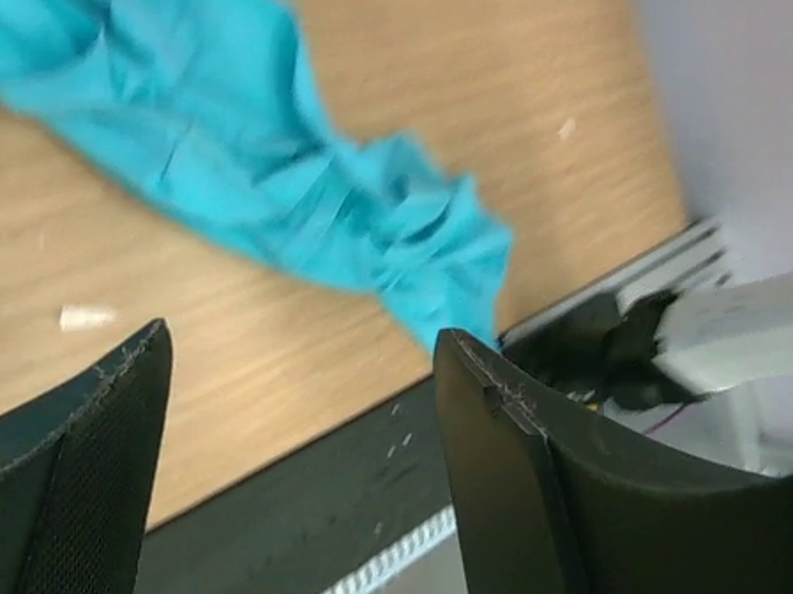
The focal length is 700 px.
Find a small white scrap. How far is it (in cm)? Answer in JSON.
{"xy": [76, 317], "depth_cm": 43.3}
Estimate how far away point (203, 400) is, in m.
0.473
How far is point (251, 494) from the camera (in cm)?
48.4
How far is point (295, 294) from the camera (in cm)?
51.5
